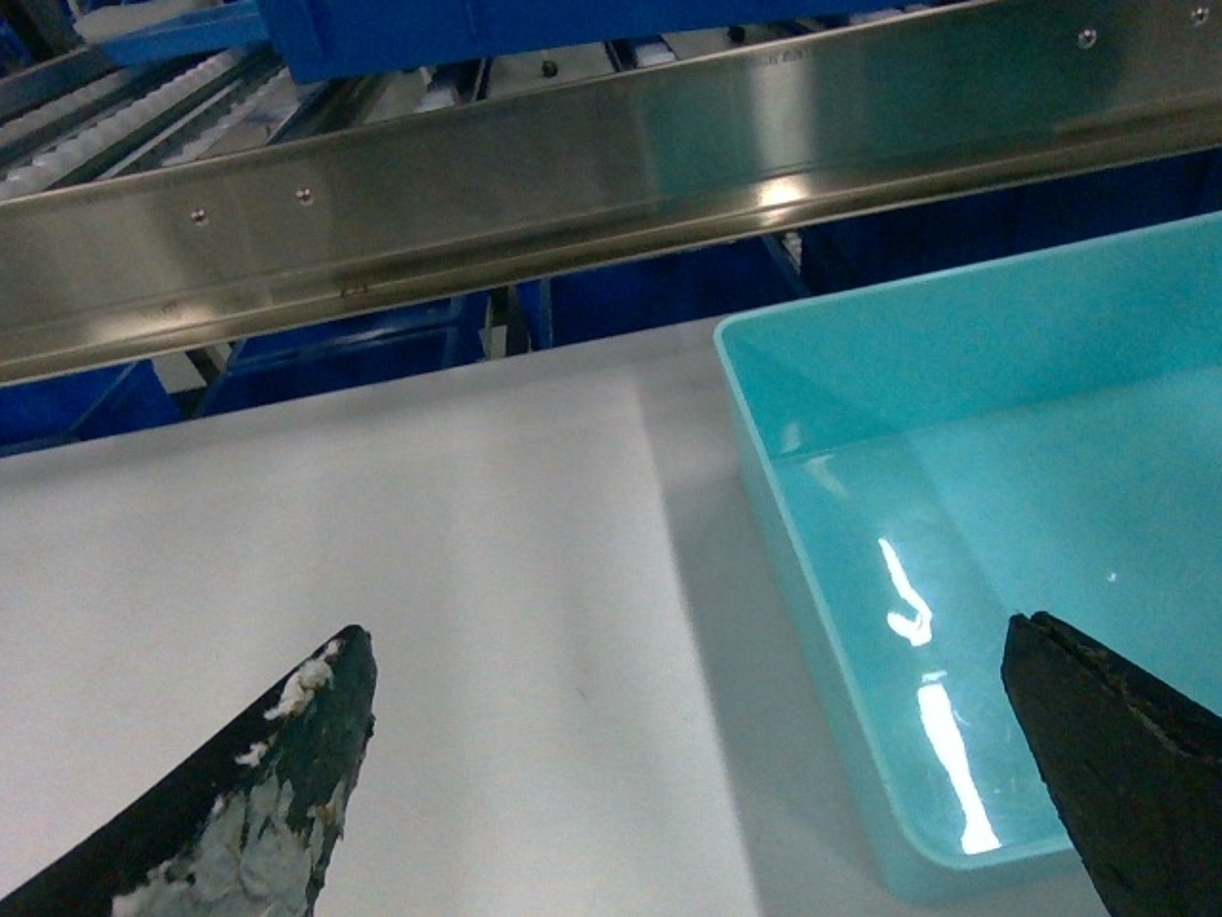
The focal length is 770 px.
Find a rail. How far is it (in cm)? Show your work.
Pixel: (575, 191)
Endpoints: (589, 82), (623, 256)
Size in pixels = sqrt((623 - 589)**2 + (256 - 82)**2) = 177 px
Actual size ~ 9.4 cm
Depth = focal length * actual size / size in pixels = 770 * 9.4 / 177 = 40.9 cm
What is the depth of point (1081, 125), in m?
0.42
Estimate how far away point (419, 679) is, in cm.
37.6
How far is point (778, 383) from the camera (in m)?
0.38
